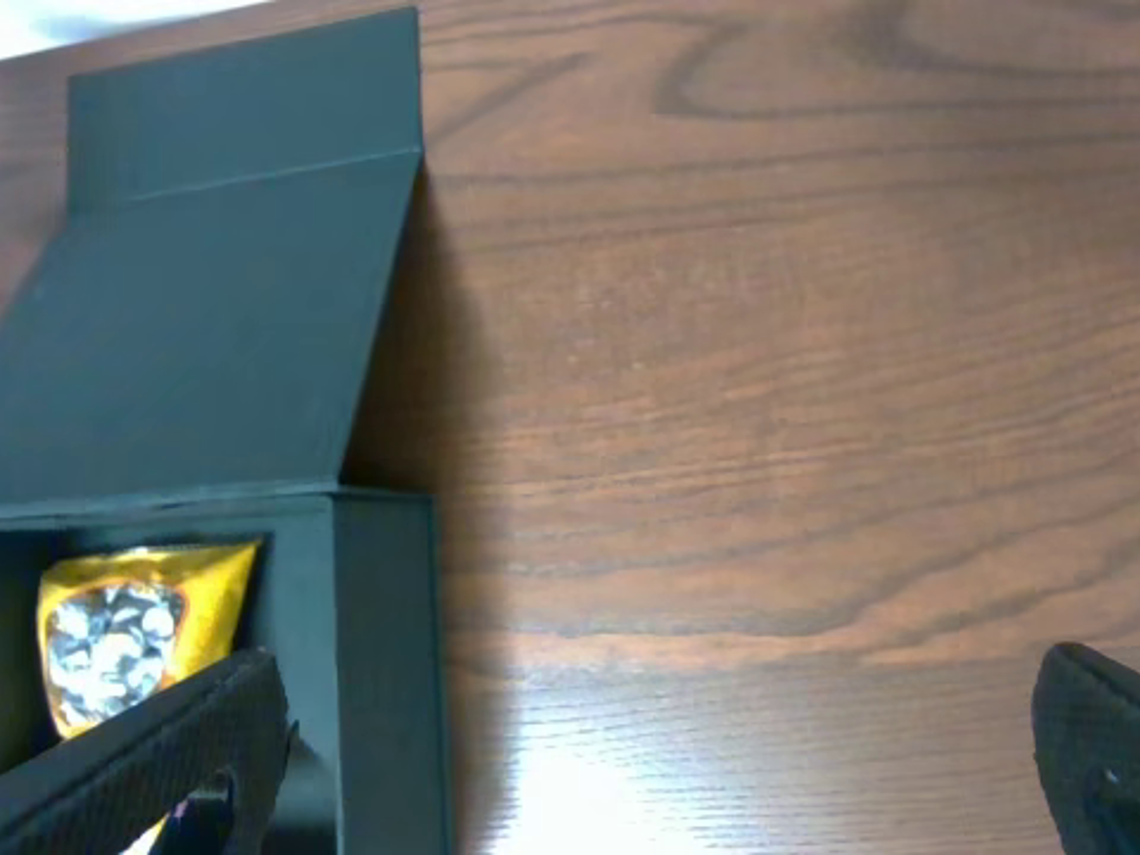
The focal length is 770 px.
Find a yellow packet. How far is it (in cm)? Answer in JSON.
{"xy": [141, 604], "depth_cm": 33.1}
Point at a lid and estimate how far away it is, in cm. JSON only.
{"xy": [162, 383], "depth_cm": 31.6}
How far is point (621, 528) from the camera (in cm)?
33.6
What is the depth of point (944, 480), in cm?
31.6
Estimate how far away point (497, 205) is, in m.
0.364
